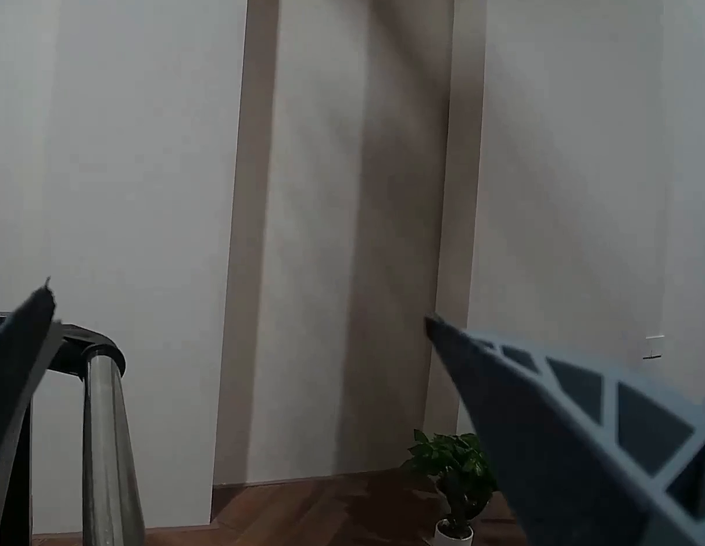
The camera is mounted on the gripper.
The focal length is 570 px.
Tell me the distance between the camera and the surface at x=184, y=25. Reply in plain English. From the lens, the surface at x=184, y=25 is about 139 centimeters away.
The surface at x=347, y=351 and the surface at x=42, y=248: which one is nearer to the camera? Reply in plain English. Looking at the surface at x=347, y=351 and the surface at x=42, y=248, what sits nearer the lens is the surface at x=42, y=248.
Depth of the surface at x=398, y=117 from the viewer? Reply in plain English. In this image, the depth of the surface at x=398, y=117 is roughly 194 centimeters.
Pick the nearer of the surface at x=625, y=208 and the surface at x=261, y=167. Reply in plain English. Of the two, the surface at x=625, y=208 and the surface at x=261, y=167, the one nearest the camera is the surface at x=261, y=167.
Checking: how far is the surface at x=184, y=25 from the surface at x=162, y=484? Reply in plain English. The segment joining the surface at x=184, y=25 and the surface at x=162, y=484 has a length of 129 centimeters.
